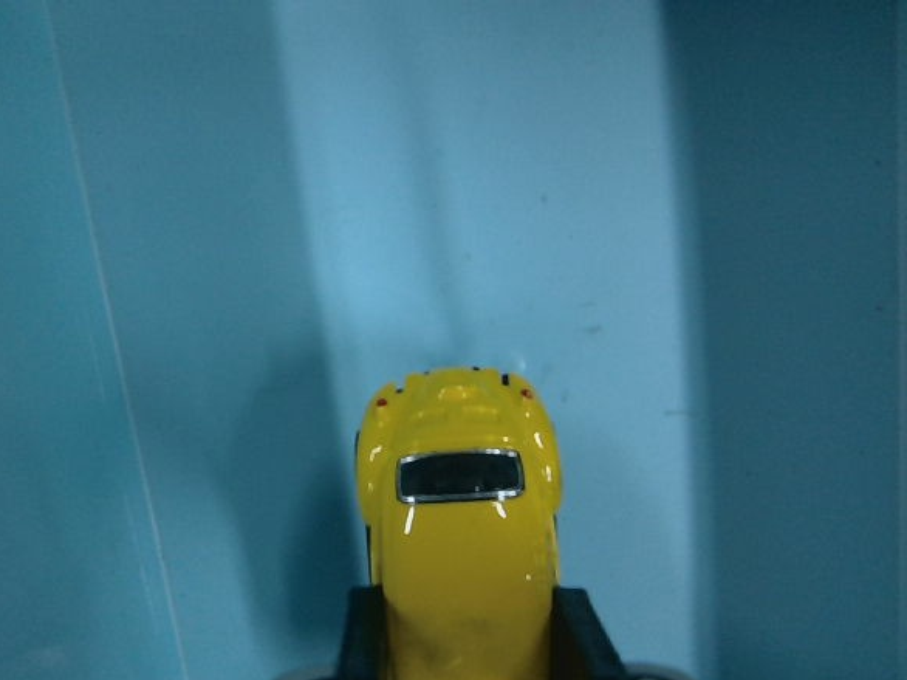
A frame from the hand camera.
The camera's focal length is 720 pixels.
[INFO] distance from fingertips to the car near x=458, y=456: 0.043 meters
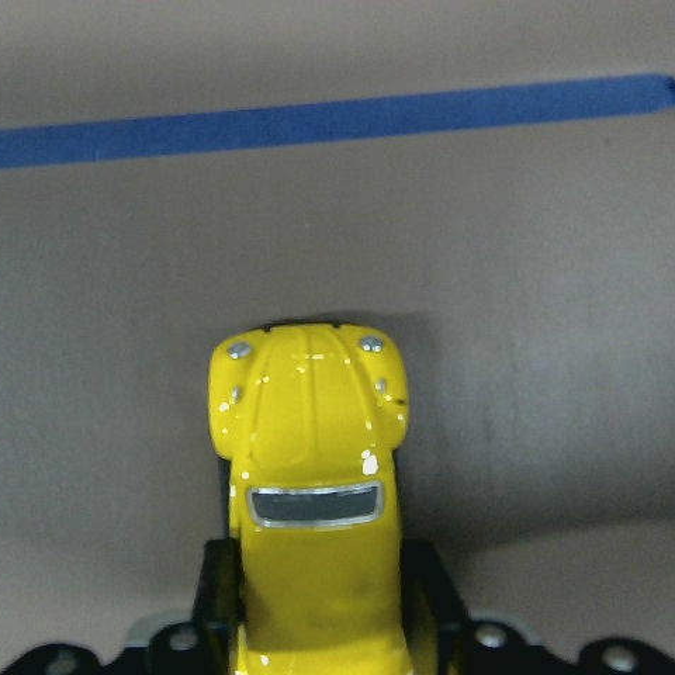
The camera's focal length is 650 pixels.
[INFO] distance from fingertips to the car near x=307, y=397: 0.047 meters
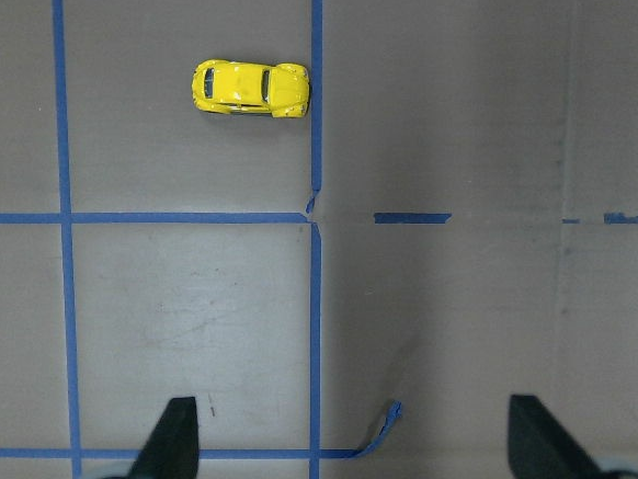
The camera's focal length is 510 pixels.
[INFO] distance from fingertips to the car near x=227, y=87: 0.341 meters
